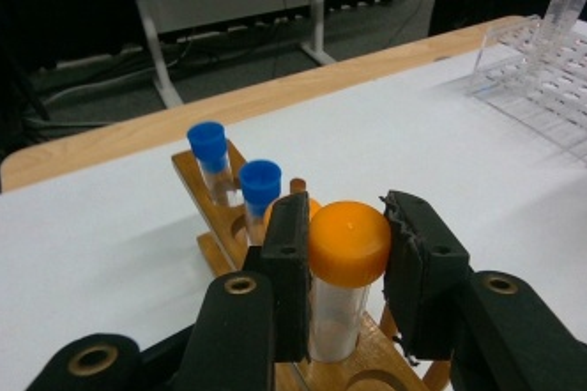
Prompt: To crop the orange cap at [349, 229] out of the photo while keeping the blue cap at [205, 135], which edge should you trim from: bottom or top?
Response: bottom

Prompt: Suppose a pointer is wrongly resting on the blue cap at [205, 135] instead of the orange cap at [349, 229]. To fix it, should it slide left or right in the picture?
Response: right

Prompt: Sweeping your gaze down the frame from its upper edge, which would you notice first, the orange cap at [349, 229] or the blue cap at [205, 135]?
Response: the blue cap

Prompt: A rope from the camera is just long enough to reach the blue cap at [205, 135]. Would it reach the orange cap at [349, 229] too?
Response: yes

Prompt: Which direction, left or right, would the orange cap at [349, 229] need to go to end up on the other side of the blue cap at [205, 135] as seen by the camera?
Response: left

